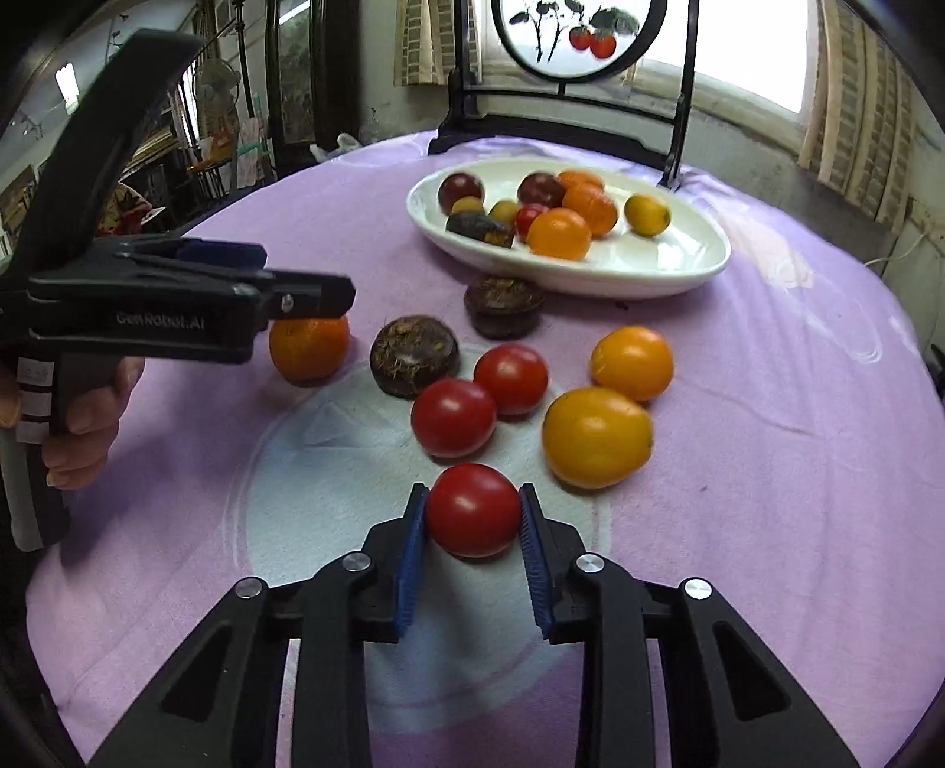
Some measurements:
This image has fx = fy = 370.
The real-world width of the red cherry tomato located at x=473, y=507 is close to 30 mm.
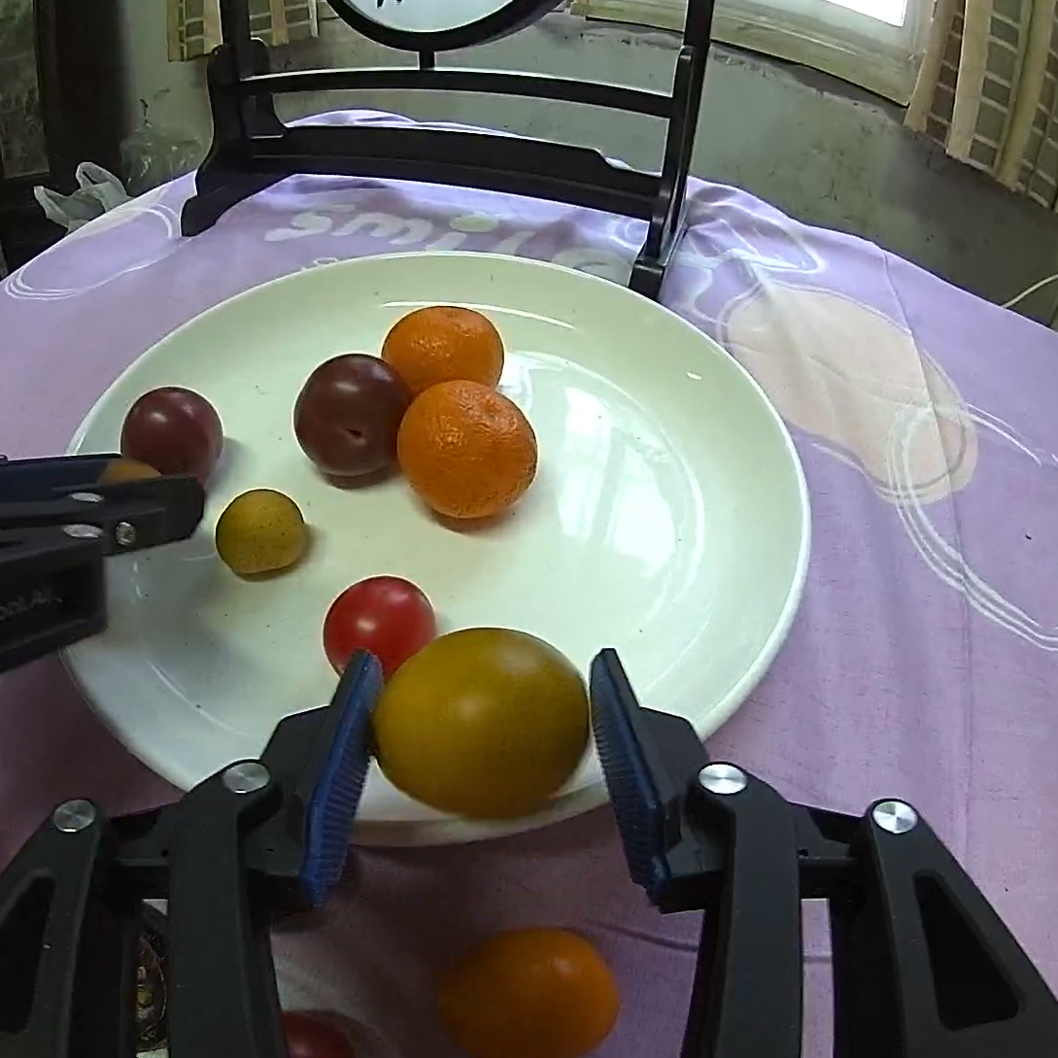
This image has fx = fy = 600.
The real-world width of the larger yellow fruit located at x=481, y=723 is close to 37 mm.
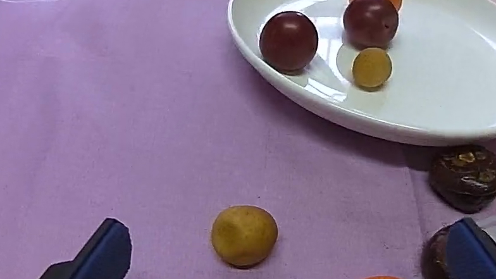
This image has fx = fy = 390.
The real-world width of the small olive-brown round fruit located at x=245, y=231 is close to 29 mm.
